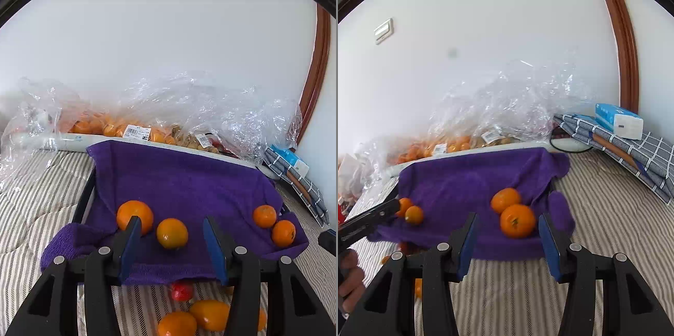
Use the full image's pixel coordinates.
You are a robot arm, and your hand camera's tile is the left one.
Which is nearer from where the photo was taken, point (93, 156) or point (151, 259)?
point (151, 259)

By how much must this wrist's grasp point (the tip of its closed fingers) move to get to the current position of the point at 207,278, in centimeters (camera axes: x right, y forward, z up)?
(3.7, 0.1, -6.8)

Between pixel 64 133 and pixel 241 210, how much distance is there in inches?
13.47

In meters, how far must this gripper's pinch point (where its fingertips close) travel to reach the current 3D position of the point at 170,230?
0.03

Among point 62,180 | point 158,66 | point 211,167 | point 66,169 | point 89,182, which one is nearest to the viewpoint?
point 89,182

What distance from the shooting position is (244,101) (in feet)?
1.12

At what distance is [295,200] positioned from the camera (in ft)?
1.11

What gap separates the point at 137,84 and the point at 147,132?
0.449ft

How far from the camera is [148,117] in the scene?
0.37 metres

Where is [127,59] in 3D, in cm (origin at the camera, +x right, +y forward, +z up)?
(-10.1, 31.8, 26.8)

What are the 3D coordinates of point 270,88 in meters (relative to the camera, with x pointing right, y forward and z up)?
(0.351, 0.419, 0.286)

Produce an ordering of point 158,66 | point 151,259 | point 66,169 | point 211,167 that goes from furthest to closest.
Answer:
point 158,66 → point 211,167 → point 66,169 → point 151,259

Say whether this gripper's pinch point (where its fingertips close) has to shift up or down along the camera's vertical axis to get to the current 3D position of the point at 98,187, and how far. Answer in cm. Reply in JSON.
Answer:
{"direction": "up", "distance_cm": 2.1}

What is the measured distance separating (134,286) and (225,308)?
87mm

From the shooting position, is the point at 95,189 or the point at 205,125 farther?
the point at 205,125

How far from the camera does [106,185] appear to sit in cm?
20.0

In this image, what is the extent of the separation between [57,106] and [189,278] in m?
0.28

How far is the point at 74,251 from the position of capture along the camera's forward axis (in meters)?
0.10

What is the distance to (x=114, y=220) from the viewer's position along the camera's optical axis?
16.7 centimetres

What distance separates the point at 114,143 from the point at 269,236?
29.4cm

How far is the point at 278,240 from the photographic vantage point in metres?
0.17

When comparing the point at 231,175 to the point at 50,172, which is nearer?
the point at 50,172

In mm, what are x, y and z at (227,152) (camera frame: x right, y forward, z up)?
(150, 385, 40)

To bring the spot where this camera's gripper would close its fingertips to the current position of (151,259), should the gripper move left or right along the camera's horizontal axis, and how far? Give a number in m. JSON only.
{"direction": "left", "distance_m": 0.021}

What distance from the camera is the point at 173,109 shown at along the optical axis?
384 millimetres

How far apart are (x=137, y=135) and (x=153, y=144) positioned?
0.209ft

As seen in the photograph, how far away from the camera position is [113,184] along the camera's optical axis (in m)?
0.21
